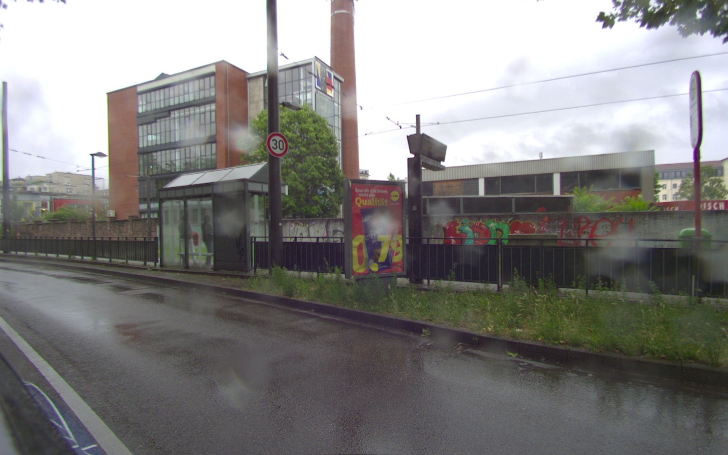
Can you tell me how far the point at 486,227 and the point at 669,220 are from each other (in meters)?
6.91

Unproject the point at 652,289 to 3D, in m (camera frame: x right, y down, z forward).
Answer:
(4.28, 0.89, 5.50)

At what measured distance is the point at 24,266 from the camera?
60.0 ft

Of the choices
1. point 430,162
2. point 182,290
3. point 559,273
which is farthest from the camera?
point 182,290

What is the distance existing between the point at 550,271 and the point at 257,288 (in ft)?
19.9

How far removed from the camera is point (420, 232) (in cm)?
804

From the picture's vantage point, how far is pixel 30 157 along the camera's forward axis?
23676mm

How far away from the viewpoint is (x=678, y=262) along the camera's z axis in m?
5.87

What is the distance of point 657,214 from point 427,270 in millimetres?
12798

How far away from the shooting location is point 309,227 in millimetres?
20956

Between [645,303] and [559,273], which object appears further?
[559,273]

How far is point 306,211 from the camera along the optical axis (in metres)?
32.5

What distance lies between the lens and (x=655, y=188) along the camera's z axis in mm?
19215

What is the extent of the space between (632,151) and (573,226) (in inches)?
300

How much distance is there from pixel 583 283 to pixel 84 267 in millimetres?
16967

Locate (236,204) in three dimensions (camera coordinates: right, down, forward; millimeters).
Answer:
(-3446, -579, 10647)

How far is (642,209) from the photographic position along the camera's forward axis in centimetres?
1535

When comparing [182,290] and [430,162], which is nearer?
[430,162]

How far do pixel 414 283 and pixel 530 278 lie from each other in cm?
227

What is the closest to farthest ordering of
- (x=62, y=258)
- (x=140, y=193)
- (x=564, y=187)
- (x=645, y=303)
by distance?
(x=645, y=303), (x=62, y=258), (x=564, y=187), (x=140, y=193)

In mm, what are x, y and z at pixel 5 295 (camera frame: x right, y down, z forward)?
(-8603, 1646, 9236)

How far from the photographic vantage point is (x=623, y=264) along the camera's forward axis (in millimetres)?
6193

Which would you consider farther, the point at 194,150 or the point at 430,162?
the point at 194,150
